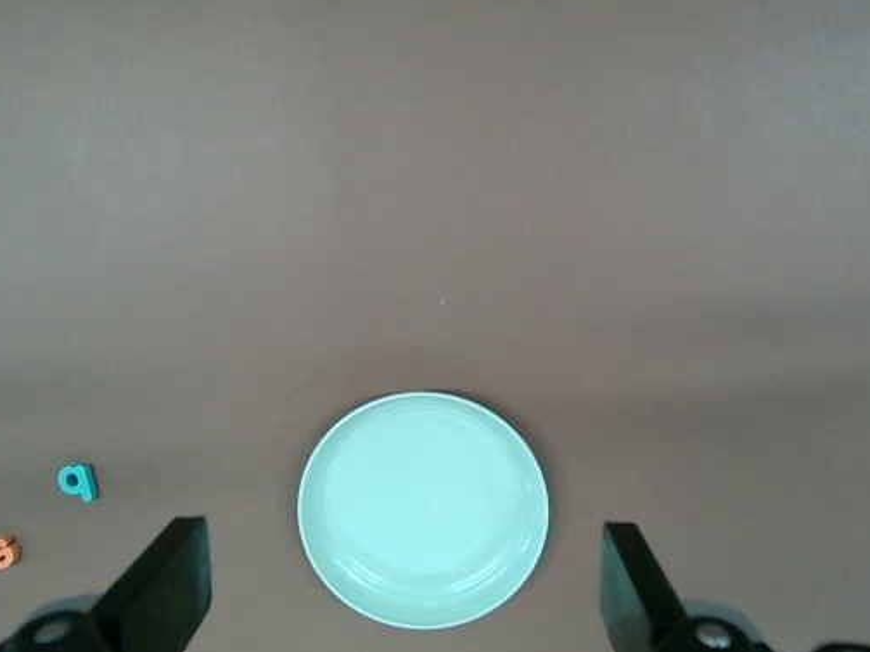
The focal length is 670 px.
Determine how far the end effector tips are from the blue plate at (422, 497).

39.9cm

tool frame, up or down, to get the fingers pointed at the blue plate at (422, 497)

down

